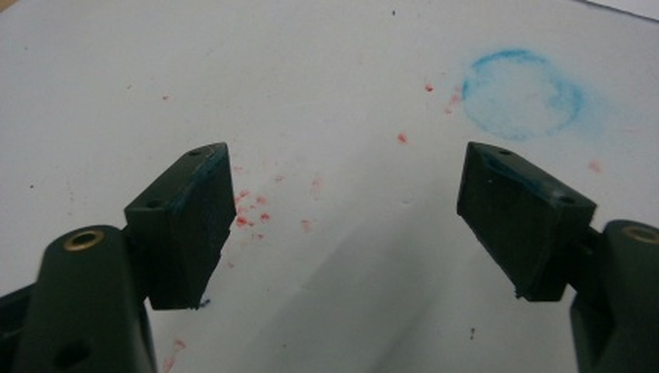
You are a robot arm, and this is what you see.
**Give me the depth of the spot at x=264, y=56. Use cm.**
around 18.7 centimeters

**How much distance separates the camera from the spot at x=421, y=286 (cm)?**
around 11.5 centimeters

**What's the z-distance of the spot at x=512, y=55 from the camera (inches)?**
around 5.9 inches

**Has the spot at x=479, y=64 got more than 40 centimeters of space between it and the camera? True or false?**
false

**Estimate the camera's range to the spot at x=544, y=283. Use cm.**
around 7.6 centimeters

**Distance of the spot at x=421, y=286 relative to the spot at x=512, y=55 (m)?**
around 0.113 meters

